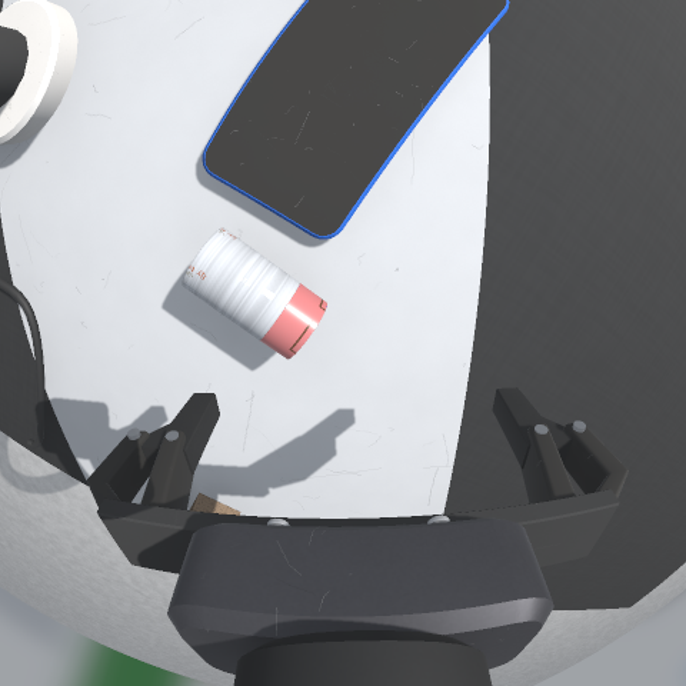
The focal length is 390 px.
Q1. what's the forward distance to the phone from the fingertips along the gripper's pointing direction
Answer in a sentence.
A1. The gripper's remaining advance to be level with the phone is 2.3 inches.

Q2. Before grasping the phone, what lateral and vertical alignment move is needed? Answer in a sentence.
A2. The horizontal and vertical correction to target the phone is 0.2 inches to the left and 4.5 inches up.

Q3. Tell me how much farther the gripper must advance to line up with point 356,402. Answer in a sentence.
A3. Depth-wise, along the approach, point 356,402 lies in front of the fingers by 2.6 inches.

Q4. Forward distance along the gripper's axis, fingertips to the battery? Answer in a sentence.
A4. The gripper's remaining advance to be level with the battery is 1.4 inches.

